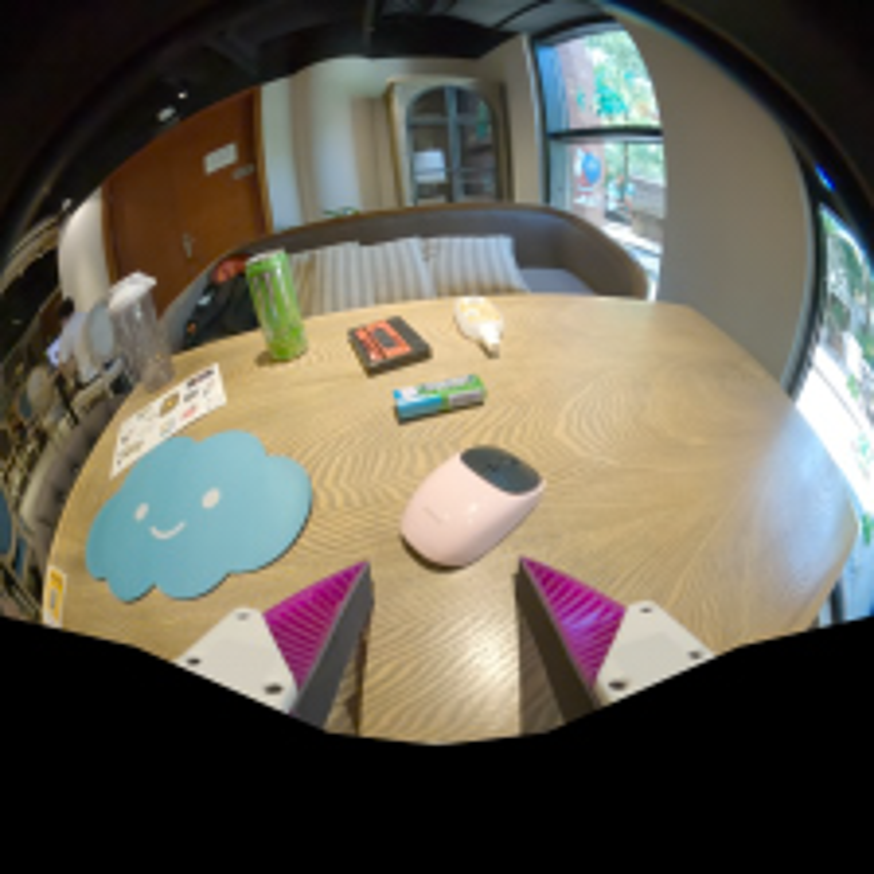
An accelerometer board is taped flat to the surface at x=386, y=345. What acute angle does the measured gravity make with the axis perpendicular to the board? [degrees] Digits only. 1
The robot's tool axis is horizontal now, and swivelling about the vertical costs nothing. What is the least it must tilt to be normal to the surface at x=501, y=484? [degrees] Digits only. 72
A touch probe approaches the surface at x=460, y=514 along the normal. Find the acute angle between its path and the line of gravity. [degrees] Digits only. 20
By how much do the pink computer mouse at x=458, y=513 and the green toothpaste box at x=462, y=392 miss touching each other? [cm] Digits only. 8
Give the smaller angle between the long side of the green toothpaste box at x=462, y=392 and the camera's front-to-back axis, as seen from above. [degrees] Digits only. 78
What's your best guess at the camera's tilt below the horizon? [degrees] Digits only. 42
